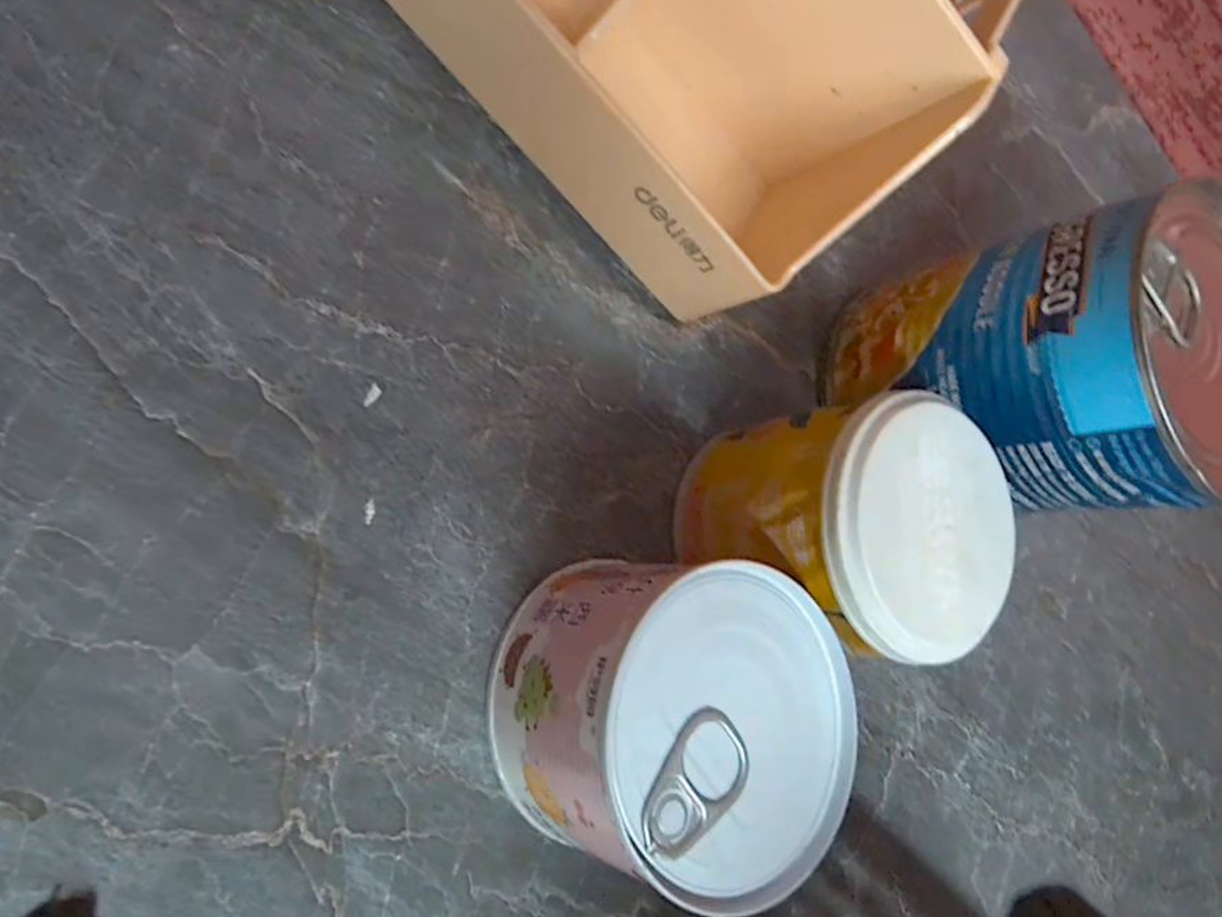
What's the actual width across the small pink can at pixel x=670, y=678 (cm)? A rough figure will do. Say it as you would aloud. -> Nine centimetres.
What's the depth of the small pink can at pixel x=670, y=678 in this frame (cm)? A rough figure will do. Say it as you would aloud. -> Twenty-one centimetres.
